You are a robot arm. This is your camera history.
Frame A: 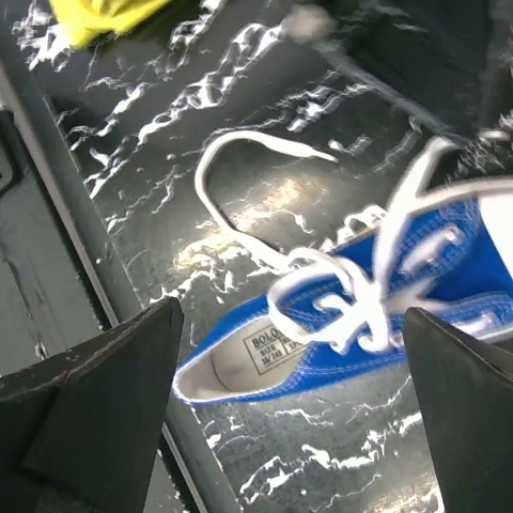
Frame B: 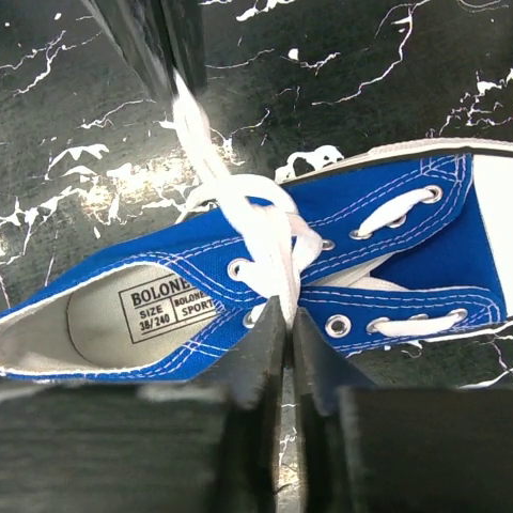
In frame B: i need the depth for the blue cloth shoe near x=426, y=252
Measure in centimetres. 17.0
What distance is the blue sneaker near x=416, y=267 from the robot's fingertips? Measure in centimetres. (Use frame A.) 11.2
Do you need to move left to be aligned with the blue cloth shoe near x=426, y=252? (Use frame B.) no
